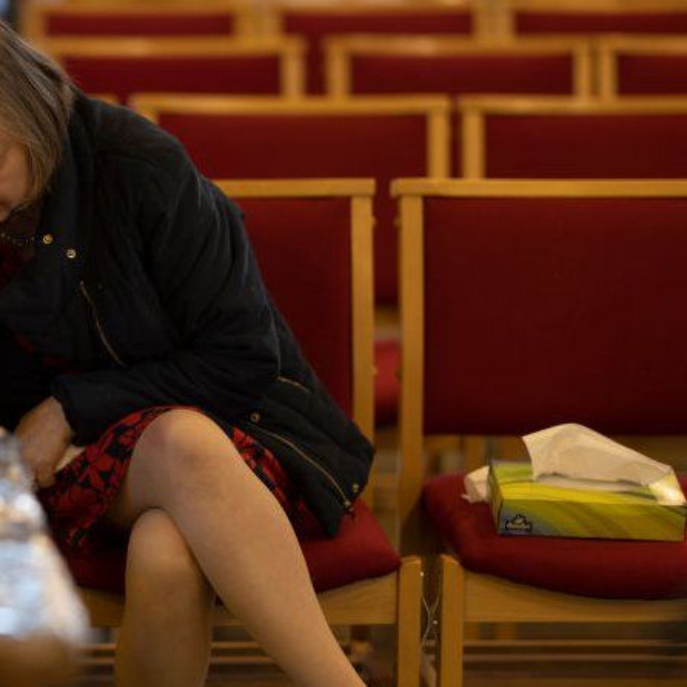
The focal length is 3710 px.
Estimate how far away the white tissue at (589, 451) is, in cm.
426.2
